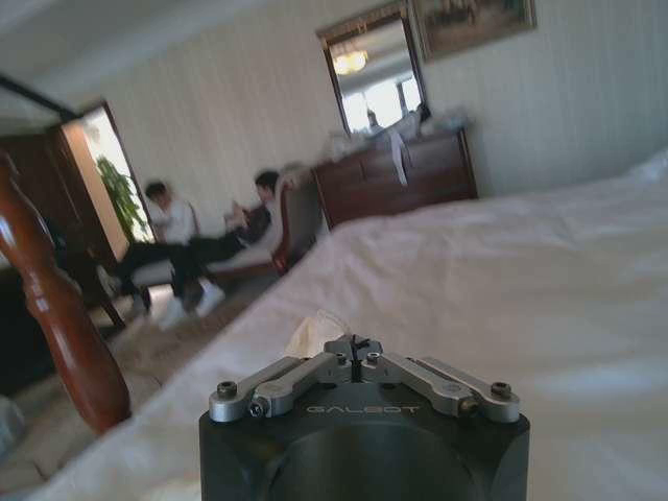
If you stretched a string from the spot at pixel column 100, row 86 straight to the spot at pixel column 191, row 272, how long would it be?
I get 235.9 cm.
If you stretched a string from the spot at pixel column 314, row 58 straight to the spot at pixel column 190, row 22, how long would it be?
I get 121.4 cm.
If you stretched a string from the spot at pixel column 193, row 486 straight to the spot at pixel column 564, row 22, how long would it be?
I get 345.8 cm.
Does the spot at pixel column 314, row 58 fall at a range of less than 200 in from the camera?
Yes.
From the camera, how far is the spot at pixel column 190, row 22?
The camera is 359.4 cm from the spot at pixel column 190, row 22.
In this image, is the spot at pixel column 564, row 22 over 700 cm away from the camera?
No.
